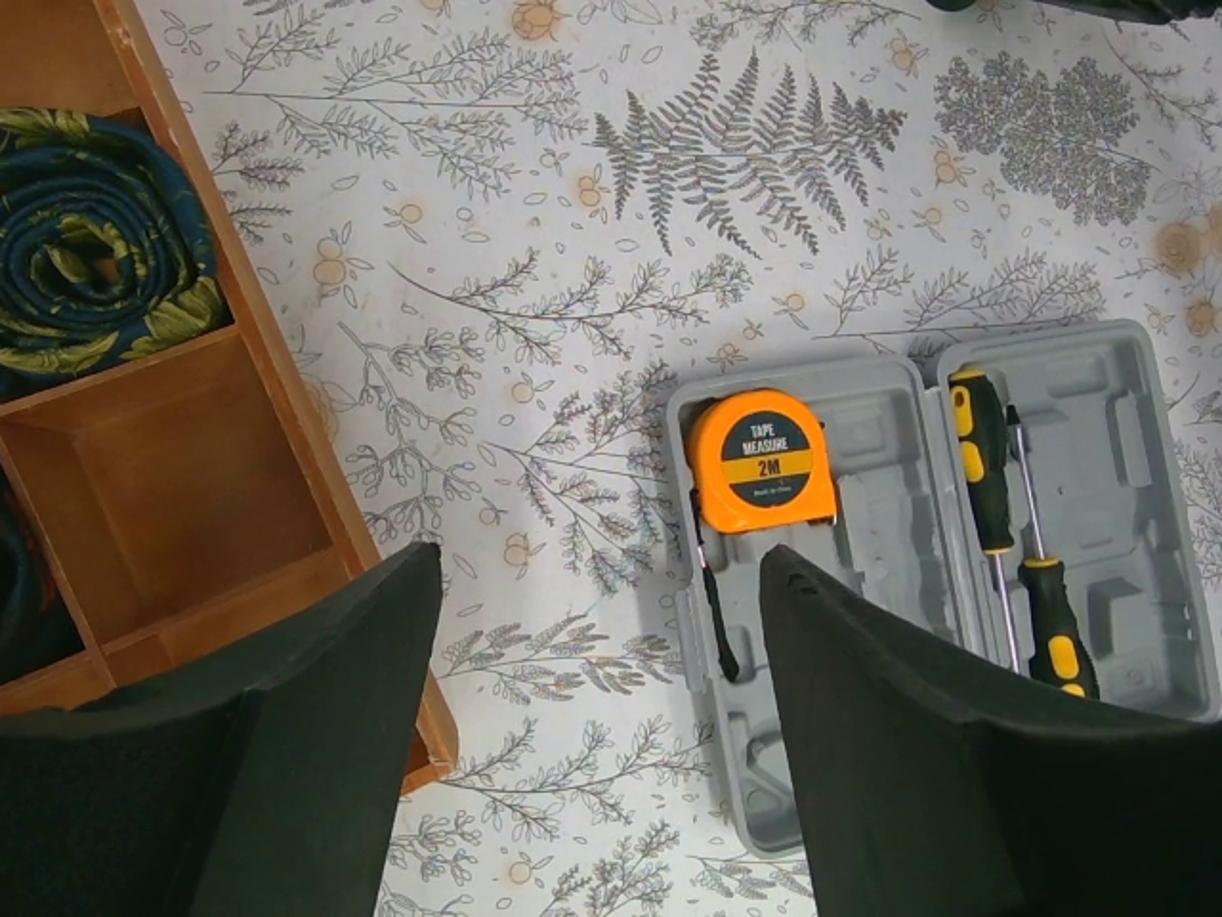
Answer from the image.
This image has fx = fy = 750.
In an upside-down mirrored copy of this picture, flipped only top to bottom, which half holds the screwdriver at (x=1062, y=663): left or right?
Answer:
Right.
If my eyes are on the tape measure at (x=757, y=447) and I'm where the camera is, should I glance left or right to spot the screwdriver at (x=1062, y=663)?
Answer:
Right.
Treating the image as a 2D array with row 0 at the bottom, is the screwdriver at (x=1062, y=663) in a higher-numbered row than the tape measure at (x=757, y=447)?
Answer:
No.
Scanning the photo from top to bottom, which of the tape measure at (x=757, y=447) or the screwdriver at (x=1062, y=663) would you reach first?
Answer:
The tape measure.
